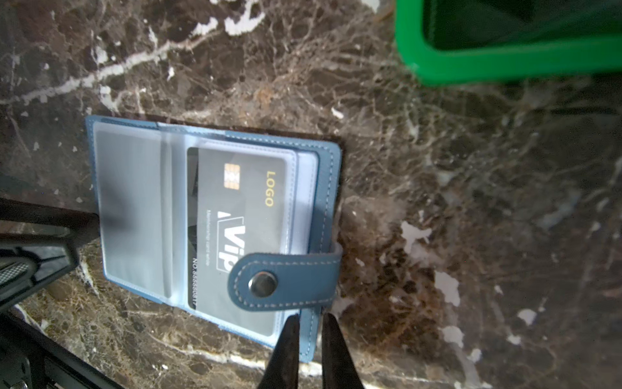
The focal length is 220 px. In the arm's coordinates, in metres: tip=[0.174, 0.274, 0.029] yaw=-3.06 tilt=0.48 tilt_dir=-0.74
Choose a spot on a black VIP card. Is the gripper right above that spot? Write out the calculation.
Black VIP card: pixel (236, 208)
Going straight down, the gripper lands at: (315, 310)
Gap right in the picture ≈ -0.038 m
Gap up in the picture ≈ 0.045 m
Picture right, in the arm's axes = (cos(yaw), sin(yaw)) = (cos(-3.06), sin(-3.06)) = (-0.997, -0.082)
Picture up, in the arm's axes = (-sin(yaw), cos(yaw)) = (0.082, -0.997)
Move = gap right · picture right + gap up · picture up = -0.038 · (-0.997, -0.082) + 0.045 · (0.082, -0.997) = (0.042, -0.042) m
Goal = tip + move = (0.174, 0.274) + (0.042, -0.042) = (0.216, 0.232) m
Length of the move = √(0.042² + (-0.042)²) = 0.059 m
Lined up (within 0.02 m)? 0.059 ≥ 0.02, so no
